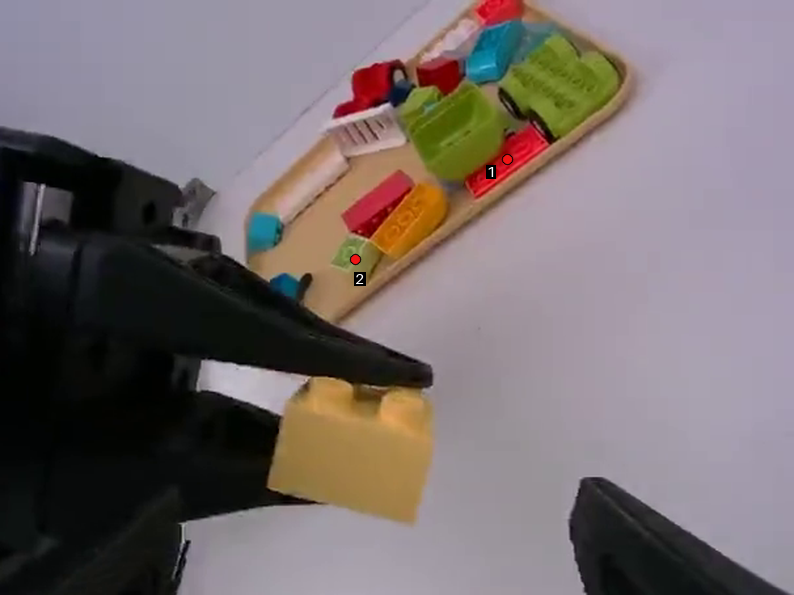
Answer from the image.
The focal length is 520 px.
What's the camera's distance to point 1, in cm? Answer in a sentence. The camera is 38.5 cm from point 1.
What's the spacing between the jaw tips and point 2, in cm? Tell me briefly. Around 33.8 cm, I'd say.
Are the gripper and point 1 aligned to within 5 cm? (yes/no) No.
